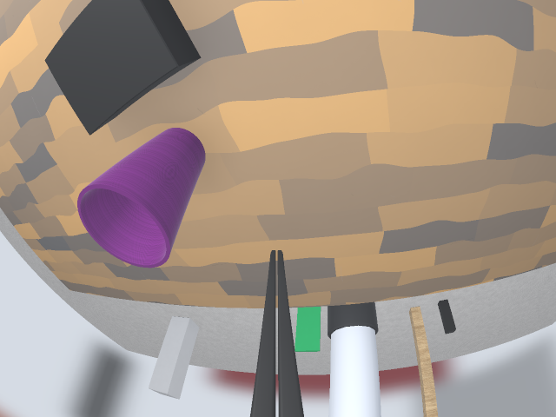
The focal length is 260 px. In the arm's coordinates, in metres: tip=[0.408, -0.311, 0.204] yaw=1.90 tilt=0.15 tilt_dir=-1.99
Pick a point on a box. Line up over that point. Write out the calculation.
Box: pixel (118, 56)
Where the gripper would land: (289, 156)
Offset right in the image ≈ -0.119 m
Offset up in the image ≈ 0.102 m
Image right, in the arm's axes = (cos(yaw), sin(yaw)) = (cos(1.90), sin(1.90)) = (-0.323, 0.946)
Image up, in the arm's axes = (-sin(yaw), cos(yaw)) = (-0.946, -0.323)
Move = offset right · image right + offset up · image up = -0.119 · (-0.323, 0.946) + 0.102 · (-0.946, -0.323) = (-0.058, -0.146) m
Target = tip + move = (0.408, -0.311) + (-0.058, -0.146) = (0.350, -0.457) m
Distance to move = √((-0.058)² + (-0.146)²) = 0.157 m
Lined up already (within 0.02 m)? 0.157 ≥ 0.02, so no
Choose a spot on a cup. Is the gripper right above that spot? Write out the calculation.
Cup: pixel (153, 188)
Where the gripper would land: (289, 156)
Offset right in the image ≈ -0.078 m
Offset up in the image ≈ 0.023 m, after correcting for the viewing angle (in raw pixels, the point is below the landing spot)
Image right, in the arm's axes = (cos(yaw), sin(yaw)) = (cos(1.90), sin(1.90)) = (-0.323, 0.946)
Image up, in the arm's axes = (-sin(yaw), cos(yaw)) = (-0.946, -0.323)
Move = offset right · image right + offset up · image up = -0.078 · (-0.323, 0.946) + 0.023 · (-0.946, -0.323) = (0.003, -0.081) m
Target = tip + move = (0.408, -0.311) + (0.003, -0.081) = (0.411, -0.392) m
Distance to move = √(0.003² + (-0.081)²) = 0.081 m
Lined up (within 0.02 m)? 0.081 ≥ 0.02, so no
